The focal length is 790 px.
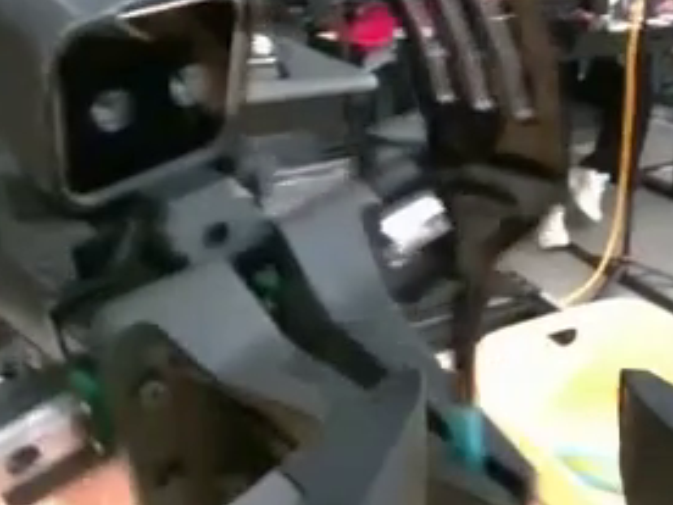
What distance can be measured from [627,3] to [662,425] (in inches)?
109.46

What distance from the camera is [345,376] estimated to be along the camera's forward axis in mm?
170

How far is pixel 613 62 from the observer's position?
2667 millimetres

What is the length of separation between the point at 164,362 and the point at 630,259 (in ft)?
9.412

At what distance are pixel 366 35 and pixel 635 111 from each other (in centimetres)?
95.7

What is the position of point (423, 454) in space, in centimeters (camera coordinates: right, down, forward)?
(1.1, 2.5, 9.5)

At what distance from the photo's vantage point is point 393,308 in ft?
0.558

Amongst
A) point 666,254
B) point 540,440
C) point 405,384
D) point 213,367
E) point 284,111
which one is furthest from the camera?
point 666,254

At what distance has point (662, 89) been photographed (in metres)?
3.324

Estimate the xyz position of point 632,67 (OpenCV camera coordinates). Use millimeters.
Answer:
(989, -620, 2538)

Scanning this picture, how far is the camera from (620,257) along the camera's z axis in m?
2.746

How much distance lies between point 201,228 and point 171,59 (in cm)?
3.7

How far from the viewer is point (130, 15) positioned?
156mm

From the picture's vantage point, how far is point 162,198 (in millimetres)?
183

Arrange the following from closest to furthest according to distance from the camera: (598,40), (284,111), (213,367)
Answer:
1. (213,367)
2. (284,111)
3. (598,40)

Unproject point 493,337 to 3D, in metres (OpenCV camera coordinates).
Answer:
(0.107, 0.058, 0.525)

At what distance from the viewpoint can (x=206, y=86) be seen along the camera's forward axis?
180mm

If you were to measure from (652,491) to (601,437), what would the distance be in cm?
42.5

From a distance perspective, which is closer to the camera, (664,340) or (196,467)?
(196,467)

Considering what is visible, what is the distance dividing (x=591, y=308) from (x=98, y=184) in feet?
1.455

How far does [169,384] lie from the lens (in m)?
0.158

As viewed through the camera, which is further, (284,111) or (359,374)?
(284,111)

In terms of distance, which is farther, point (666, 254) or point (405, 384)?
point (666, 254)
